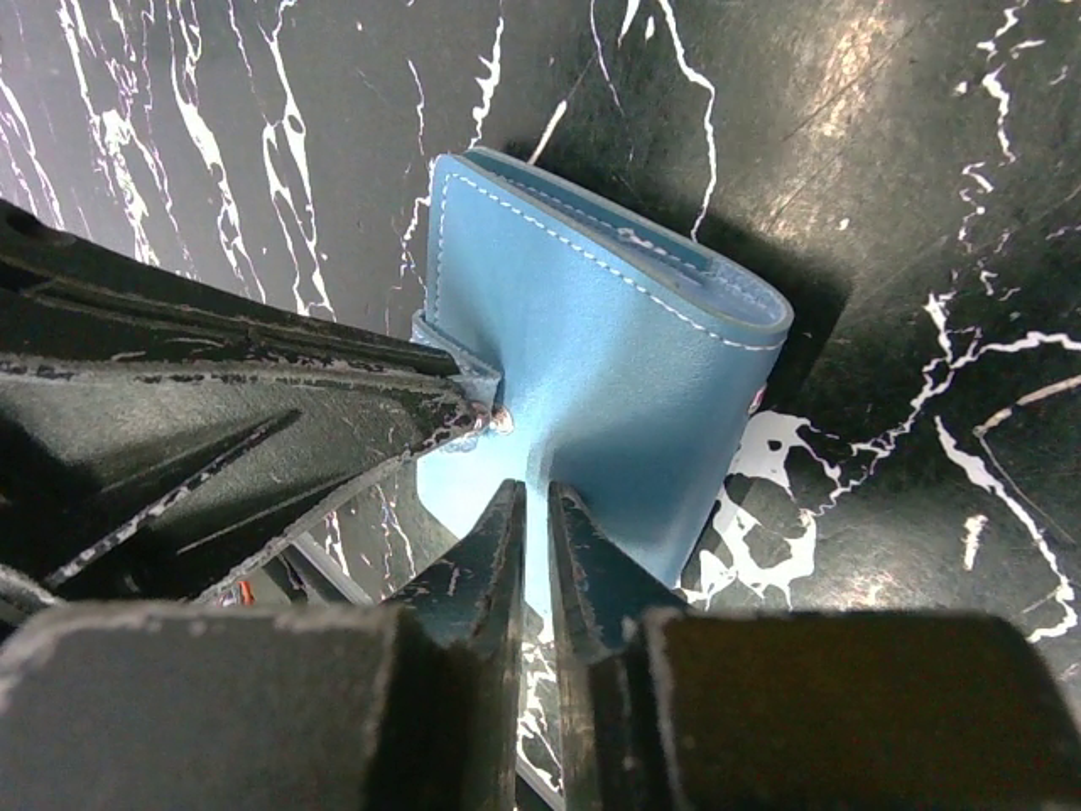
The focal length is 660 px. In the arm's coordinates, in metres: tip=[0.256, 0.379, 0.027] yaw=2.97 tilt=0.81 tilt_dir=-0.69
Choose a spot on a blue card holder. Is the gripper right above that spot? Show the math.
Blue card holder: at (620, 345)
Going straight down, the gripper lands at: (541, 497)
Gap right in the image ≈ 0.022 m
Gap up in the image ≈ 0.043 m
Image right, in the arm's axes = (cos(yaw), sin(yaw)) = (cos(2.97), sin(2.97)) = (-0.985, 0.171)
Image up, in the arm's axes = (-sin(yaw), cos(yaw)) = (-0.171, -0.985)
Move = gap right * image right + gap up * image up = 0.022 * (-0.985, 0.171) + 0.043 * (-0.171, -0.985) = (-0.029, -0.039) m
Target = tip + move = (0.256, 0.379) + (-0.029, -0.039) = (0.227, 0.340) m
Length of the move = sqrt((-0.029)^2 + (-0.039)^2) = 0.049 m
Lined up (within 0.02 m)? 0.049 >= 0.02, so no
